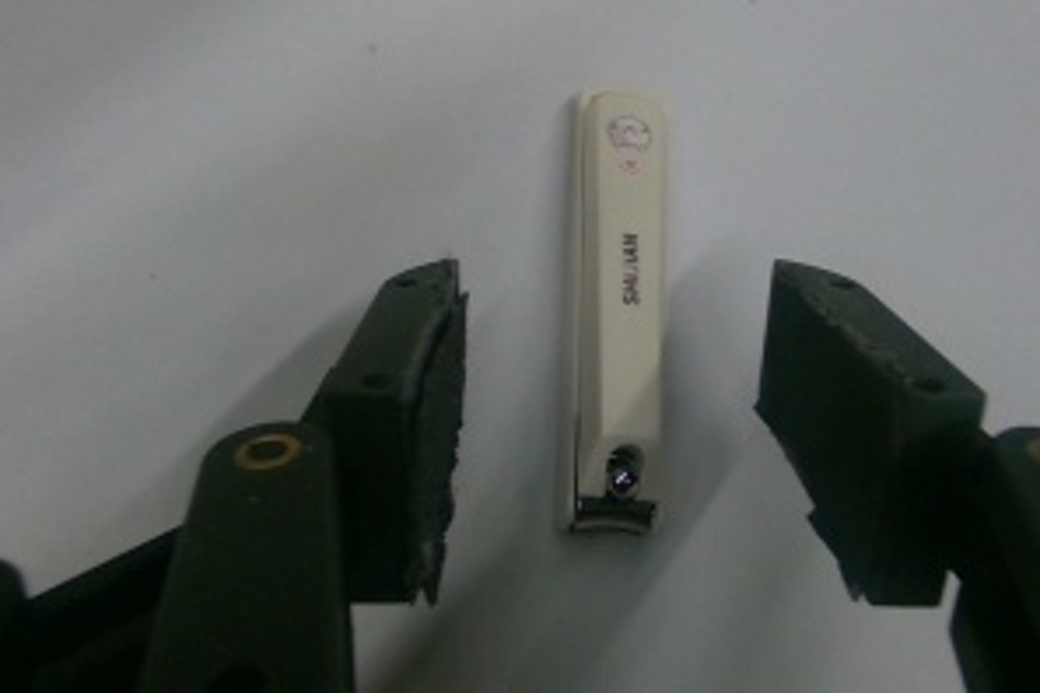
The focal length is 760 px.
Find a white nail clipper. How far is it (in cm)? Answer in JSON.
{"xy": [614, 484], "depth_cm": 9.9}
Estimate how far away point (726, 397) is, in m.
0.12
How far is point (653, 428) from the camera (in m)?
0.10
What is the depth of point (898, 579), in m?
0.07
